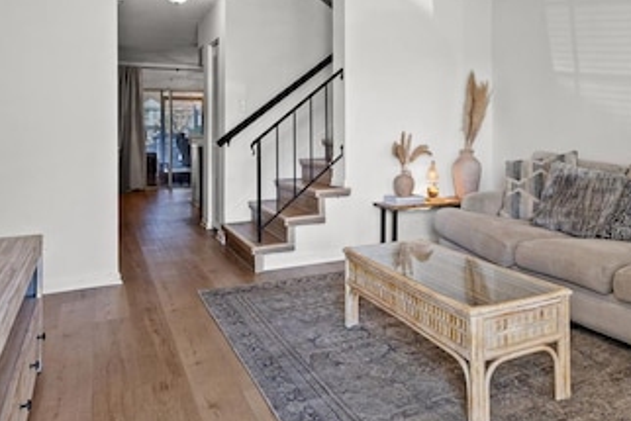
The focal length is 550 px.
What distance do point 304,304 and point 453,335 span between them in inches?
61.2

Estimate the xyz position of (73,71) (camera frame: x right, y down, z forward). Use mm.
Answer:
(-1622, -984, 4043)

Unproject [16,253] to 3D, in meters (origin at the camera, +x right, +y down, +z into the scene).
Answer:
(-1.21, 0.15, 2.59)

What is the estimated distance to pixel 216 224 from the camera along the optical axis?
6287 millimetres

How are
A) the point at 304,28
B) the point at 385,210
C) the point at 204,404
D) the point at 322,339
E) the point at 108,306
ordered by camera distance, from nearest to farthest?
the point at 204,404 → the point at 322,339 → the point at 108,306 → the point at 385,210 → the point at 304,28

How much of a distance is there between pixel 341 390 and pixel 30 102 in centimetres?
292

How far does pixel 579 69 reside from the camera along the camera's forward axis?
4.07 m

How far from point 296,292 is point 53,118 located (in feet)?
6.68

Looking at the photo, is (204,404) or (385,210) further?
(385,210)

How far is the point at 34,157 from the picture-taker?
4043 mm

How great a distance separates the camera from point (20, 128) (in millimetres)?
3980

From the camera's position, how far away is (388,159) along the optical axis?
488 centimetres

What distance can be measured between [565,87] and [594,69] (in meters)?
0.34

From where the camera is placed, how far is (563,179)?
356cm

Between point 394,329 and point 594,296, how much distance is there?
107cm

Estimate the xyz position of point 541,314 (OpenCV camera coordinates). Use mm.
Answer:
(903, 408, 2128)

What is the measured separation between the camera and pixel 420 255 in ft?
9.81

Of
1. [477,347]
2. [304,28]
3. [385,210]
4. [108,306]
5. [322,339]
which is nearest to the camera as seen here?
[477,347]

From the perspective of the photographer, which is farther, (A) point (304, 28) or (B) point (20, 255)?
(A) point (304, 28)

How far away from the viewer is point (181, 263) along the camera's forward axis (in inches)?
194

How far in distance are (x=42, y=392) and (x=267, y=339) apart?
3.21 ft

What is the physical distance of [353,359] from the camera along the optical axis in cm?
274

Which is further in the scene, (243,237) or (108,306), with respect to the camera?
(243,237)
